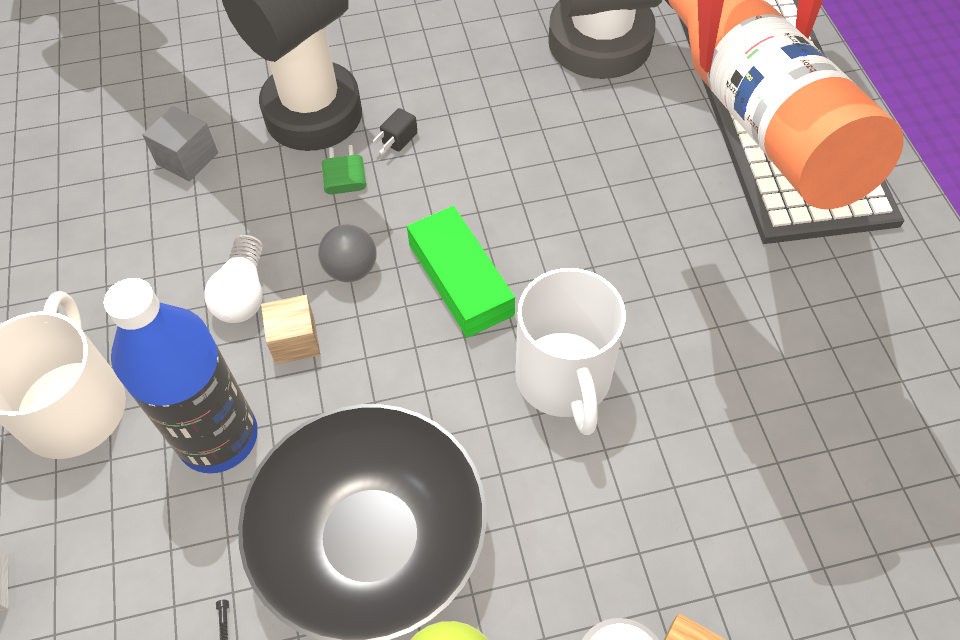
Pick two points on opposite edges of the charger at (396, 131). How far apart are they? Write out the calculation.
True size: about 4.0 cm
Edges: (384, 144), (413, 115)
Size in the image = sqrt((413 - 384)^2 + (144 - 115)^2) = 41 px
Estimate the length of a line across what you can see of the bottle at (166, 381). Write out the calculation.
True size: about 6.4 cm
Edges: (138, 403), (215, 344)
Size in the image = sqrt((215 - 138)^2 + (403 - 344)^2) = 97 px
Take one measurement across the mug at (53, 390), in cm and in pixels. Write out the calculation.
True size: about 11.9 cm
Edges: (12, 318), (88, 450)
Size in the image = sqrt((88 - 12)^2 + (450 - 318)^2) = 152 px
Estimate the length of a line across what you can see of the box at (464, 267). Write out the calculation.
True size: about 5.2 cm
Edges: (435, 286), (486, 254)
Size in the image = sqrt((486 - 435)^2 + (286 - 254)^2) = 60 px
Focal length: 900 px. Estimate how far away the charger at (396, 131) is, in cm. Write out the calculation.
Depth = focal length * true size / size in the image = 900 * 4.0 / 41 = 87.8 cm
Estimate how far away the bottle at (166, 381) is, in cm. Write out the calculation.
Depth = focal length * true size / size in the image = 900 * 6.4 / 97 = 59.4 cm
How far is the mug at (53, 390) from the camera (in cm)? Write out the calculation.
Depth = focal length * true size / size in the image = 900 * 11.9 / 152 = 70.5 cm
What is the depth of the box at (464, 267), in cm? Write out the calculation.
Depth = focal length * true size / size in the image = 900 * 5.2 / 60 = 78.0 cm
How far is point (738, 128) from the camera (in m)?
0.875
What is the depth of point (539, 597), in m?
0.662
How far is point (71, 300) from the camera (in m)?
0.746
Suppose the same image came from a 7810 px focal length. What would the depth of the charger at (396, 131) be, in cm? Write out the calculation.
Depth = focal length * true size / size in the image = 7810 * 4.0 / 41 = 762.0 cm
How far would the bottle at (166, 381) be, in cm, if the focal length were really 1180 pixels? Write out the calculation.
Depth = focal length * true size / size in the image = 1180 * 6.4 / 97 = 77.9 cm
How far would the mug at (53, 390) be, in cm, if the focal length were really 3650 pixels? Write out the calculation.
Depth = focal length * true size / size in the image = 3650 * 11.9 / 152 = 285.8 cm
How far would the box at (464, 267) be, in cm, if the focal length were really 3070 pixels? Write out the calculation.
Depth = focal length * true size / size in the image = 3070 * 5.2 / 60 = 266.1 cm
